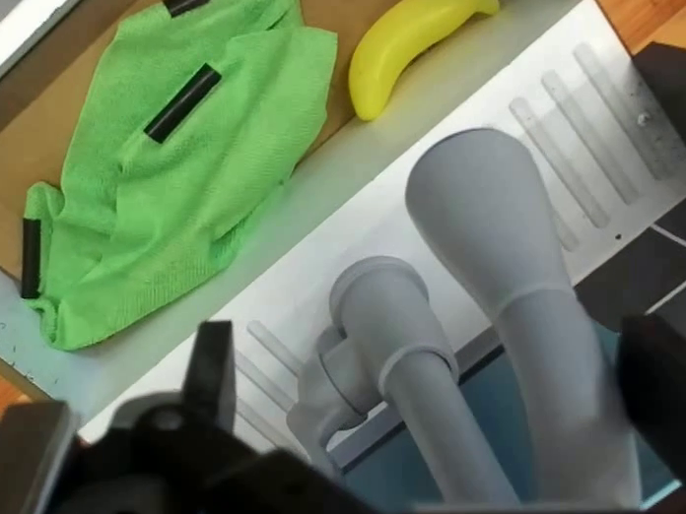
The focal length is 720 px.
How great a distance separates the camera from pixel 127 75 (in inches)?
14.99

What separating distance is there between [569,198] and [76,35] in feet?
0.872

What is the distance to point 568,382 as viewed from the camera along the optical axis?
0.149 meters

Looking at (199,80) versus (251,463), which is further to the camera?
(199,80)

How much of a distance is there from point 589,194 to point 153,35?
0.234 metres

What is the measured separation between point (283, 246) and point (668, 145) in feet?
0.629

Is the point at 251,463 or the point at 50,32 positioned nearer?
the point at 251,463

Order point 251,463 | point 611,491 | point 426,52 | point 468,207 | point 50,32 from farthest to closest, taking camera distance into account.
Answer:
1. point 426,52
2. point 50,32
3. point 468,207
4. point 611,491
5. point 251,463

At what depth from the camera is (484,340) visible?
0.374m

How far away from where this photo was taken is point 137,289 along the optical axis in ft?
1.281

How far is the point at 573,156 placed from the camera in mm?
351

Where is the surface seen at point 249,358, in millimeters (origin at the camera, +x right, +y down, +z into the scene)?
(-48, 52, 365)

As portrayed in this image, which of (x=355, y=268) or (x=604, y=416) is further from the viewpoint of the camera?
(x=355, y=268)

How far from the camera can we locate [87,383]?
394 mm

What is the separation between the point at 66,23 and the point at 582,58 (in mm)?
257

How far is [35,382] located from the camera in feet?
1.220

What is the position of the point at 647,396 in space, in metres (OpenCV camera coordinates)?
(0.063, 0.029, 0.152)

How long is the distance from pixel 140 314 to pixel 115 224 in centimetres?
5.2

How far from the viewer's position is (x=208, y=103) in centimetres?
38.5

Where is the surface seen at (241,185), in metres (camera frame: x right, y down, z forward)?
(-0.052, -0.037, 0.371)

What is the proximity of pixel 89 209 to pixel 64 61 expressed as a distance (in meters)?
0.080

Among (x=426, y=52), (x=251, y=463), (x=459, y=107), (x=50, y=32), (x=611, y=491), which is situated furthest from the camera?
(x=426, y=52)

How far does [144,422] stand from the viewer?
11.0 cm
